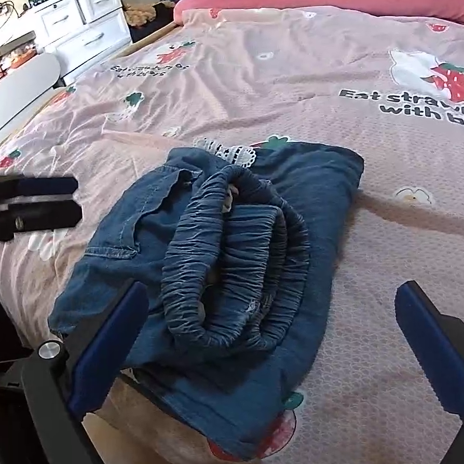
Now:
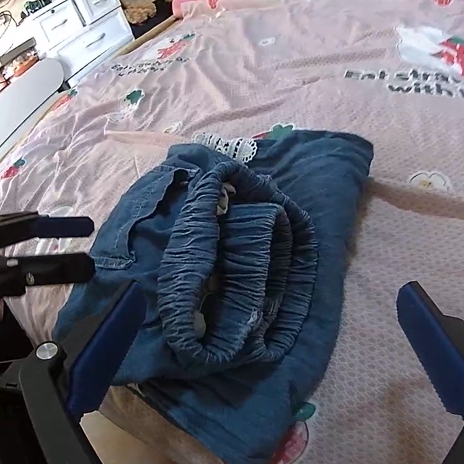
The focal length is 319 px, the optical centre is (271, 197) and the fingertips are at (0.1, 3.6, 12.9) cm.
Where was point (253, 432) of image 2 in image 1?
[246, 417]
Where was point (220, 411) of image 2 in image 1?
[214, 397]
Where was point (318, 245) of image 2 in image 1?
[310, 247]
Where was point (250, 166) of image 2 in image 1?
[252, 171]
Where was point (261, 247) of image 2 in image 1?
[261, 243]
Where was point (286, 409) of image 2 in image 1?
[277, 396]
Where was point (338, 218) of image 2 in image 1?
[331, 224]
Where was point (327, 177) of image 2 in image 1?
[321, 186]
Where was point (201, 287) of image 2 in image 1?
[205, 277]
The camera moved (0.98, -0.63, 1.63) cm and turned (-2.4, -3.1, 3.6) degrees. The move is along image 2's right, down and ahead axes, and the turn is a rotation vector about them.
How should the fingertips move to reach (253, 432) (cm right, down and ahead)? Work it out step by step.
In image 1: (246, 417)
Lens distortion: too large to triangulate
Depth by eye ~ 12.6 cm
Right of the camera ~ -0.9 cm
Down from the camera ~ 11.6 cm
Offset = (right, down, depth) - fingertips = (-0.9, 11.6, 12.6) - (0.1, 3.6, 12.9) = (-1.0, 8.0, -0.3) cm
Between the fingers? no
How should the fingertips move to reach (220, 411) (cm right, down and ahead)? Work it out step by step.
In image 1: (214, 397)
Lens distortion: too large to triangulate
Depth by eye ~ 13.5 cm
Right of the camera ~ -2.6 cm
Down from the camera ~ 11.0 cm
Offset = (right, down, depth) - fingertips = (-2.6, 11.0, 13.5) - (0.1, 3.6, 12.9) = (-2.7, 7.4, 0.6) cm
Between the fingers? no
